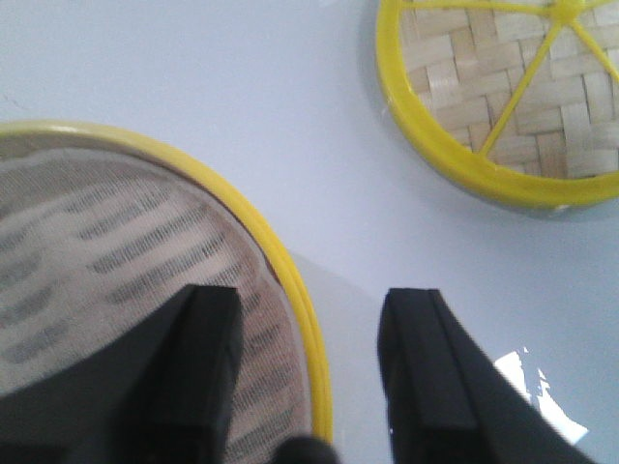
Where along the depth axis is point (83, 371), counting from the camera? Depth: 7.8 cm.
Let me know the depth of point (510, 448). It's about 6.5 cm away.
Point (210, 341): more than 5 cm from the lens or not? Yep.
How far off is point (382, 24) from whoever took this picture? Estimated at 31.4 cm.
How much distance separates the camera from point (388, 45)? About 31.0 cm from the camera.
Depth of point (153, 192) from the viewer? 25.5 cm, roughly.
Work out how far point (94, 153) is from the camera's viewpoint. Its depth is about 24.1 cm.
